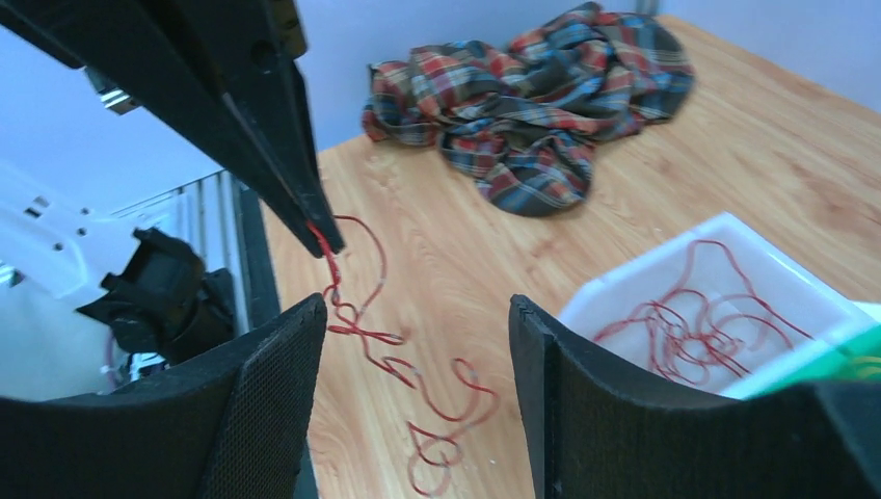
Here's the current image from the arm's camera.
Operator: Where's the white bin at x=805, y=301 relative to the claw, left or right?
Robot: right
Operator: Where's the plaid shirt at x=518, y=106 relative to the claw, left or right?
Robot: right
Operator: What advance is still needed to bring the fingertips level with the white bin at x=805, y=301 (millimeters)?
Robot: 94
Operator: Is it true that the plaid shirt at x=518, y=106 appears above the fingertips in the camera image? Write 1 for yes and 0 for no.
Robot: 1
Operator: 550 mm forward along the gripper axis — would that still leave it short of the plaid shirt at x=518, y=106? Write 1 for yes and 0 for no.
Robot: 0
